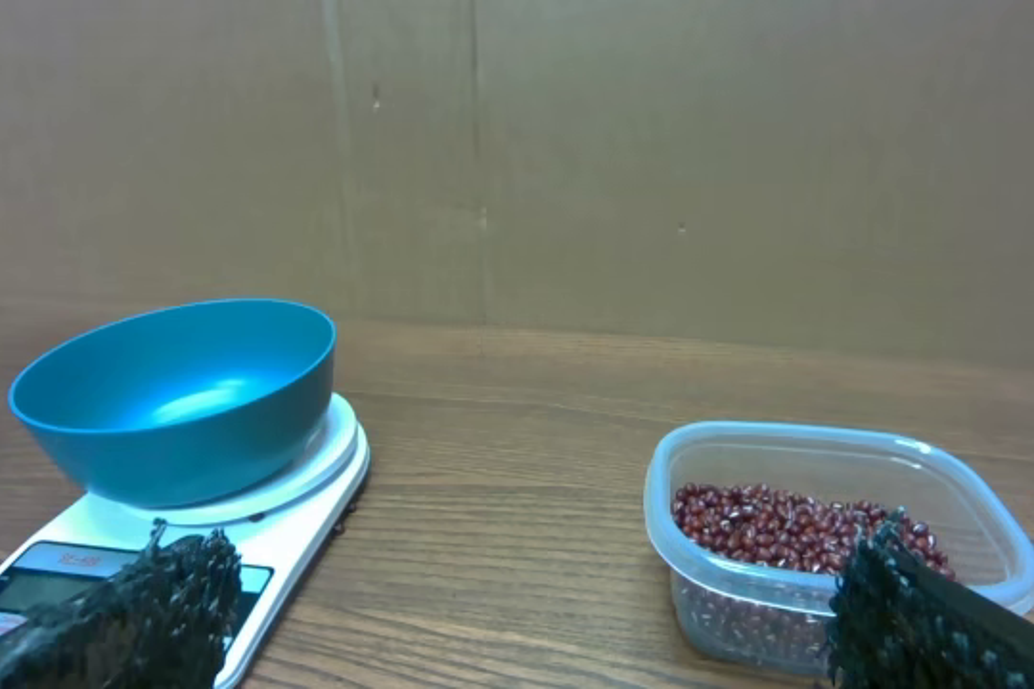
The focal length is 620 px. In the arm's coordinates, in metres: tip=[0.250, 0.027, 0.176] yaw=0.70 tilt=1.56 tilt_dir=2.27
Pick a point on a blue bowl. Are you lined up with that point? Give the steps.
Blue bowl: pixel (171, 404)
Going straight down, the gripper lands: below the picture
Error right in the picture ≈ -0.251 m
Error up in the picture ≈ 0.283 m
Picture right, in the arm's axes = (cos(yaw), sin(yaw)) = (cos(0.70), sin(0.70)) = (0.765, 0.644)
Picture up, in the arm's axes = (-sin(yaw), cos(yaw)) = (-0.644, 0.765)
Move = error right * picture right + error up * picture up = -0.251 * (0.765, 0.644) + 0.283 * (-0.644, 0.765) = (-0.374, 0.055) m
Target = tip + move = (0.250, 0.027) + (-0.374, 0.055) = (-0.124, 0.082) m
Distance to move = sqrt((-0.374)^2 + 0.055^2) = 0.378 m
Lined up (within 0.02 m)? 0.378 >= 0.02, so no
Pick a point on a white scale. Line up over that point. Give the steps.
White scale: pixel (276, 519)
Going straight down, the gripper lands: below the picture
Error right in the picture ≈ -0.150 m
Error up in the picture ≈ 0.198 m
Picture right, in the arm's axes = (cos(yaw), sin(yaw)) = (cos(0.70), sin(0.70)) = (0.765, 0.644)
Picture up, in the arm's axes = (-sin(yaw), cos(yaw)) = (-0.644, 0.765)
Move = error right * picture right + error up * picture up = -0.150 * (0.765, 0.644) + 0.198 * (-0.644, 0.765) = (-0.242, 0.055) m
Target = tip + move = (0.250, 0.027) + (-0.242, 0.055) = (0.008, 0.082) m
Distance to move = sqrt((-0.242)^2 + 0.055^2) = 0.248 m
Lined up to begin with (within 0.02 m)? 0.248 >= 0.02, so no
